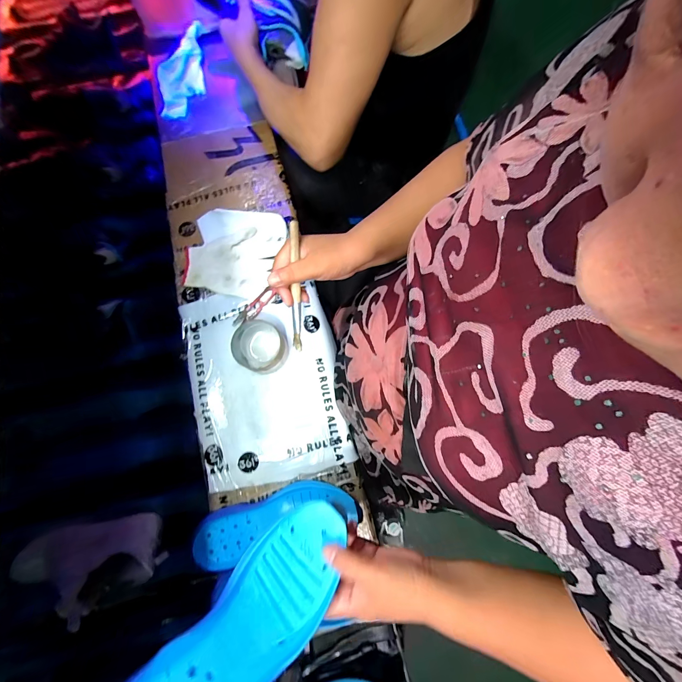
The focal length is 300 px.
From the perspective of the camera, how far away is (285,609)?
0.28 metres

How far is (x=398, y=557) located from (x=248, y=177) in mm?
700

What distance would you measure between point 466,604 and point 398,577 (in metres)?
0.07

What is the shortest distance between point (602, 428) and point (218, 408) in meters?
0.50

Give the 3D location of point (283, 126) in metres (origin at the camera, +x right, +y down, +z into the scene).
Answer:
(-0.098, -0.368, 0.514)

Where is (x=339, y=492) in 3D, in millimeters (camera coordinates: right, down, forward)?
(-3, 234, 463)

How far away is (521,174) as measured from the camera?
8.19 inches

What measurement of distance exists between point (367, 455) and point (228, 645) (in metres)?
0.28

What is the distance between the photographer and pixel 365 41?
402mm

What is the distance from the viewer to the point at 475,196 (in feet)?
0.76

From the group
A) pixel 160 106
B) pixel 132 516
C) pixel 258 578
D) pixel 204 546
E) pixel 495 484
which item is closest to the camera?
pixel 495 484

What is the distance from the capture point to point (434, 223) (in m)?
0.28

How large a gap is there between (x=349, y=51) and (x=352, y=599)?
2.143 feet

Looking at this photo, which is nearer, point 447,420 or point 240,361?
point 447,420

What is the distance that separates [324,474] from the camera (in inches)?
19.18

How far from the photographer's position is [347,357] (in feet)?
1.36

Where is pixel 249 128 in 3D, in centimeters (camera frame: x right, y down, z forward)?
(-20.3, -47.3, 67.0)

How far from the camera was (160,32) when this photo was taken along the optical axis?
735 mm

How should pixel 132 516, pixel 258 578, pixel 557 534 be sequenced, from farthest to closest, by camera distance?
pixel 132 516 > pixel 258 578 > pixel 557 534

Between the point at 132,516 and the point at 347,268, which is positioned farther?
the point at 132,516

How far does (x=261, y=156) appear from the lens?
25.42 inches

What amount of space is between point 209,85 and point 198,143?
0.16m

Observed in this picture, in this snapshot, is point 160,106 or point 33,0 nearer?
point 160,106
